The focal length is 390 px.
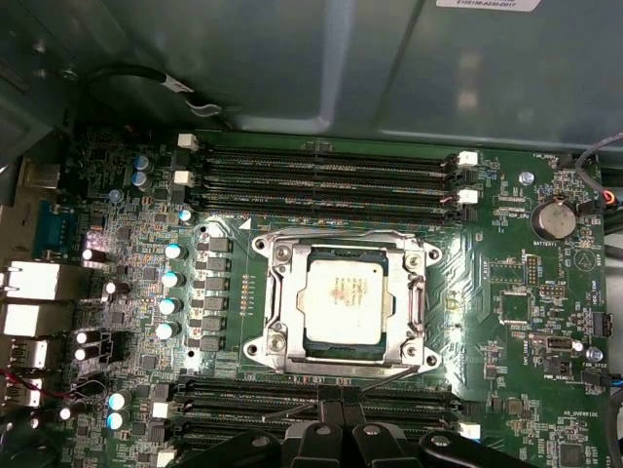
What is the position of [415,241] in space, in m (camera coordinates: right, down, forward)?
(0.056, 0.001, 0.207)

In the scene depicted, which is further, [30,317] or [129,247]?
[129,247]

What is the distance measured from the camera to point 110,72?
15.8cm

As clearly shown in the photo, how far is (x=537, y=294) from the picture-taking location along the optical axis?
20.8 cm

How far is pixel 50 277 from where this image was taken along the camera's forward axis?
0.177 metres

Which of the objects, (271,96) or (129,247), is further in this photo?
(129,247)

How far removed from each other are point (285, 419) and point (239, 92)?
0.163 metres

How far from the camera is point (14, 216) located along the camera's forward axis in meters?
0.181

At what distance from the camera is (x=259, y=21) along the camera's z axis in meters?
0.135

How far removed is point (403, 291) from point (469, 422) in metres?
0.069

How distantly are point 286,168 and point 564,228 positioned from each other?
15.4 cm

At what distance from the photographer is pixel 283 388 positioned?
197 millimetres

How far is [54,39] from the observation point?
145mm

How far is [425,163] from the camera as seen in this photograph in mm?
212

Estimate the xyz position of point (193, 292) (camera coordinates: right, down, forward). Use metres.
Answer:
(-0.063, 0.029, 0.205)

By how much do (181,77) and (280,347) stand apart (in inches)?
5.39
